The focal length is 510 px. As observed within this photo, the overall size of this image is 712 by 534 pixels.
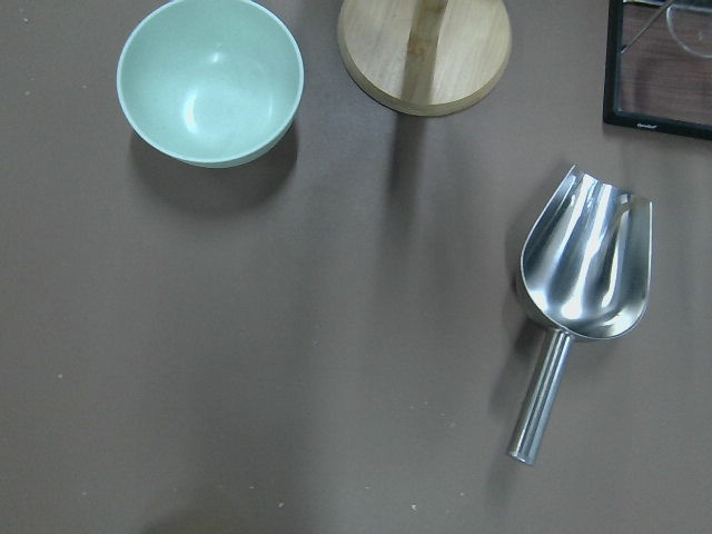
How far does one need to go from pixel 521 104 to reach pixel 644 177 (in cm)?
12.1

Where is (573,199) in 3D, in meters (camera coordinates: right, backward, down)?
(0.170, -0.405, -0.052)

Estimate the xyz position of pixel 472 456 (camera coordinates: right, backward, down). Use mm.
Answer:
(86, -386, 144)

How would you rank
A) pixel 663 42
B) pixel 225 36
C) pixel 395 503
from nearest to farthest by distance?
pixel 395 503 → pixel 225 36 → pixel 663 42

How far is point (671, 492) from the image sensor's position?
0.385 m

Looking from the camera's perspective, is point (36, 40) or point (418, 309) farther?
point (36, 40)

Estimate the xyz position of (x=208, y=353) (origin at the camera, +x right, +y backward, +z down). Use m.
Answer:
(-0.113, -0.392, 0.067)

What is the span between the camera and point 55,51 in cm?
43.4

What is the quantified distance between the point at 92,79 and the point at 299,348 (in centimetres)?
28.5

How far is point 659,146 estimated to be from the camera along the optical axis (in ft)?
1.444

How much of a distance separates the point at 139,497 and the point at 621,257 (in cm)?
40.0

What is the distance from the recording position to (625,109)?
43.8 cm

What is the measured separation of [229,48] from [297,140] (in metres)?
0.092

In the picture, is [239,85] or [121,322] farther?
[239,85]

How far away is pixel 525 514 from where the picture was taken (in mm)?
380

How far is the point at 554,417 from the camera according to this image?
0.393 metres

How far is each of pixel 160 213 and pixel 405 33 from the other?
0.253 metres

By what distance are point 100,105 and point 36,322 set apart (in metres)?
0.183

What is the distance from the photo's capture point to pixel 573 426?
392 mm

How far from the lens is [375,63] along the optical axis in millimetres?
432

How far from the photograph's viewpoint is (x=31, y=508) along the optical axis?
1.205 feet

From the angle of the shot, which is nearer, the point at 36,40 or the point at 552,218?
the point at 552,218

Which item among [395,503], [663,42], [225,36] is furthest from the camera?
[663,42]
